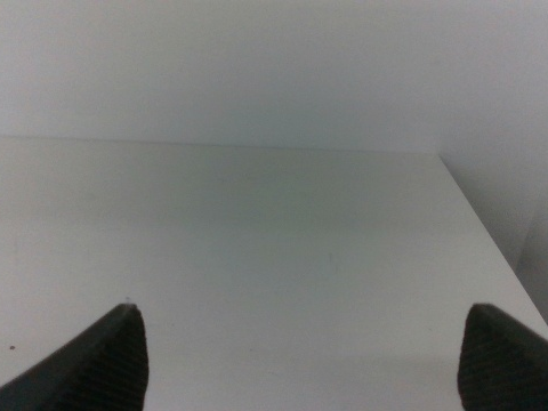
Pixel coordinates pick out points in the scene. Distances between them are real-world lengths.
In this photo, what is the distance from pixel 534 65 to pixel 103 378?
2.092 ft

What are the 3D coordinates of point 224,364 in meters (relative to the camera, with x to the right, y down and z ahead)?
(-0.032, 0.101, 0.327)

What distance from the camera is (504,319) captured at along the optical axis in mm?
106

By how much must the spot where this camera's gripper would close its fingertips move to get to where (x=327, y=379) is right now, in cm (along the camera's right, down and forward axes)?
(2.7, 7.6, 20.2)

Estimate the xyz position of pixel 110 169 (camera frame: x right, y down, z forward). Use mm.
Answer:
(-182, -40, 573)

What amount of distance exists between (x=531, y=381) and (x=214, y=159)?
1.771 feet

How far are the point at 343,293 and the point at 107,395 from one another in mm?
314

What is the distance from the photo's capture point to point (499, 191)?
68.5 centimetres

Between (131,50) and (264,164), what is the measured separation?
0.197m

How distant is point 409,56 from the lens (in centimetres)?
59.5

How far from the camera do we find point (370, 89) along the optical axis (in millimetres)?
613

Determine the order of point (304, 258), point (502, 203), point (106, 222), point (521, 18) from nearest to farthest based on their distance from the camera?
point (304, 258) → point (106, 222) → point (521, 18) → point (502, 203)

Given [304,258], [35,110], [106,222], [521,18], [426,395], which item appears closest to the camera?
[426,395]

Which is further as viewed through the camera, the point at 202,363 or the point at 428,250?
the point at 428,250

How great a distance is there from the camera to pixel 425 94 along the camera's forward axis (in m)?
0.618

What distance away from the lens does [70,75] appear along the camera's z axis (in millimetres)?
597

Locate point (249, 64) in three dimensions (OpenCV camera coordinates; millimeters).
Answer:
(-28, -162, 595)

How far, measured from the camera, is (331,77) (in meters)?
0.604

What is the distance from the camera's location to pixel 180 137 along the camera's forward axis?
63.8 cm

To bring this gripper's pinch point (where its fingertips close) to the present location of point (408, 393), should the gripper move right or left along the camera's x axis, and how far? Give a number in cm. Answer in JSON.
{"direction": "right", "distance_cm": 7.5}

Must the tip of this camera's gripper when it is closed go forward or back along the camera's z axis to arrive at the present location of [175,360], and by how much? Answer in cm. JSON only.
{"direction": "forward", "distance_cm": 20.9}

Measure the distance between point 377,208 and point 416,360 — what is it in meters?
0.209

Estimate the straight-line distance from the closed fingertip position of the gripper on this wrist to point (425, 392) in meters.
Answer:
0.230

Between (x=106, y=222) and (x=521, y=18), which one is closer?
(x=106, y=222)

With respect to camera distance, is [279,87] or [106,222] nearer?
[106,222]

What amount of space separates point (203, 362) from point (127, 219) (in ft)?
0.643

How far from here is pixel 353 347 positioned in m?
0.347
